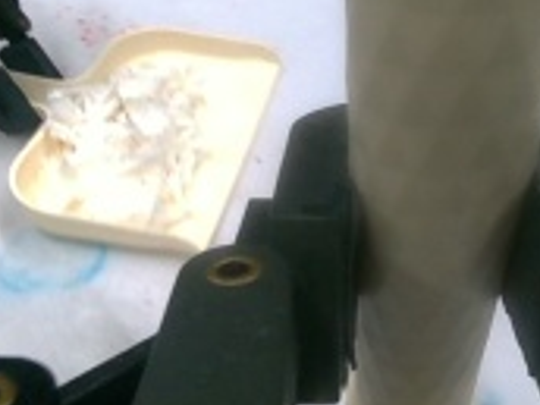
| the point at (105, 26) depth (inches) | 19.3 |
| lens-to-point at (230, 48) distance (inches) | 17.0 |
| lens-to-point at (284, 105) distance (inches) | 16.6 |
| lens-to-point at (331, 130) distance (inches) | 3.9 |
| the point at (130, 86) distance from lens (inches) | 16.1 |
